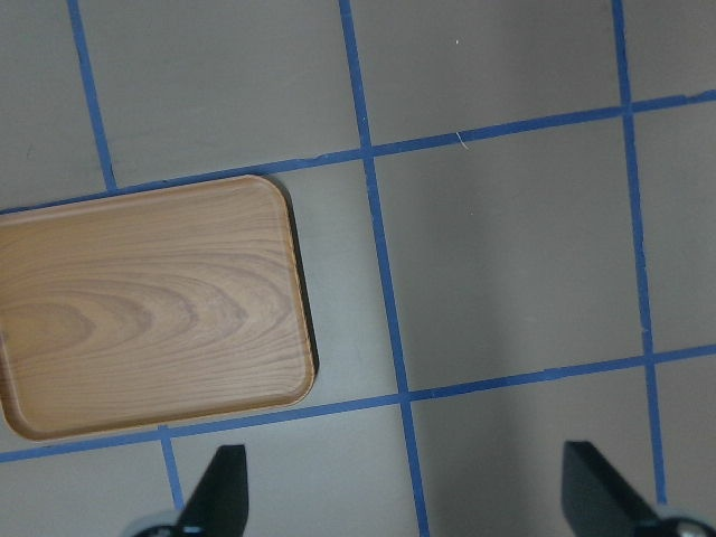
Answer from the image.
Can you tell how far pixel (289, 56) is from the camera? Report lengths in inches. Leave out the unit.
18.6
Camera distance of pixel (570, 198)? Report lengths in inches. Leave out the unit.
19.2
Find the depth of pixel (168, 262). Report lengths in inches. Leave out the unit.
19.5
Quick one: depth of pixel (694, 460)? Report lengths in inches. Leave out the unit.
20.4
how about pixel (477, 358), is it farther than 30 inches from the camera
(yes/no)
no
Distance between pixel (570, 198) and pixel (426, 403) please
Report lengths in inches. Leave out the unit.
9.4
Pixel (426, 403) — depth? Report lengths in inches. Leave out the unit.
20.2
